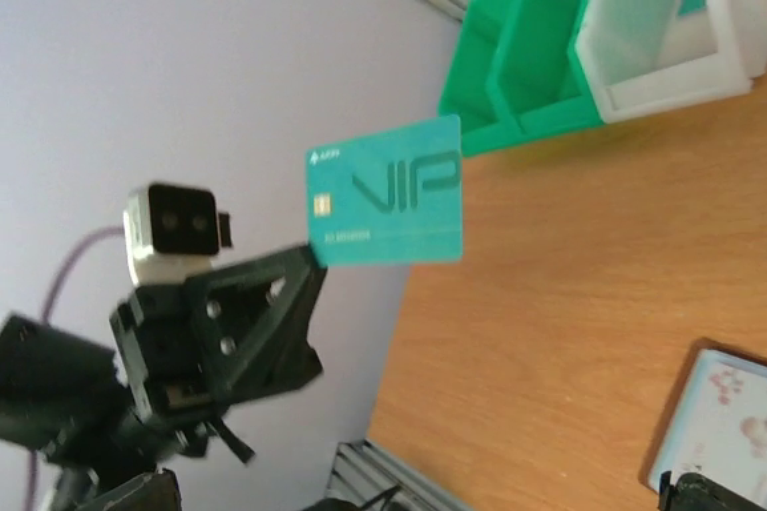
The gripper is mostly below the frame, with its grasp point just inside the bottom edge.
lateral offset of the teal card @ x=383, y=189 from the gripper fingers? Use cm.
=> 1.6 cm to the left
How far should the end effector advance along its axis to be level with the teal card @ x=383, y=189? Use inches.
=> 5.8 in
